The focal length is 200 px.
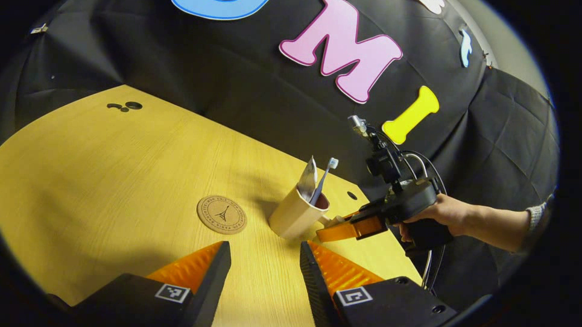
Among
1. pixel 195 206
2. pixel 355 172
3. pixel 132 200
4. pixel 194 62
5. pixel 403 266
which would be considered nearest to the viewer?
pixel 132 200

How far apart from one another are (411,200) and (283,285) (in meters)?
0.225

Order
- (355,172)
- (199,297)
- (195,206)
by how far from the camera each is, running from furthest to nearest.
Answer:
(355,172)
(195,206)
(199,297)

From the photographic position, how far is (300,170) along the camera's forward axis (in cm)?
67.9

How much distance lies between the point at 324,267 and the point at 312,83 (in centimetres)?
56.0

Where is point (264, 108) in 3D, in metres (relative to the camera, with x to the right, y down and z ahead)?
(-0.082, -0.198, 0.585)

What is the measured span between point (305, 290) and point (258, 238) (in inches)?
5.16

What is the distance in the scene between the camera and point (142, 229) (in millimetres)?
179

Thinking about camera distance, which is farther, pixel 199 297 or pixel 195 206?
pixel 195 206

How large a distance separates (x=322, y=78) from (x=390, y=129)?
1.216 feet

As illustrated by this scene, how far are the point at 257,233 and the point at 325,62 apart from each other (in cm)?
53.8

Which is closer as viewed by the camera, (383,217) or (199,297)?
(199,297)

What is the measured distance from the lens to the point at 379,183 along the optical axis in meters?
0.911

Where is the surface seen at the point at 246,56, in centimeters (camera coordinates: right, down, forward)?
(-11.6, -33.9, 45.0)

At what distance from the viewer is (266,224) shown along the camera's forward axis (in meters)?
0.346

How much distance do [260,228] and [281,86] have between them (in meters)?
0.448

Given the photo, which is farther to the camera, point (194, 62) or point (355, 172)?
point (355, 172)

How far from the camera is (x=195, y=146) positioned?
424 mm

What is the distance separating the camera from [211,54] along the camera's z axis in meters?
0.424

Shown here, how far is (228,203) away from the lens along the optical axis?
328 mm

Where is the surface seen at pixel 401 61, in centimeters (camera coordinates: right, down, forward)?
(40.9, -40.6, 51.4)

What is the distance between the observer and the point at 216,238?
0.251 m

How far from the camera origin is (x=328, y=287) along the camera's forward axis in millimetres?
85
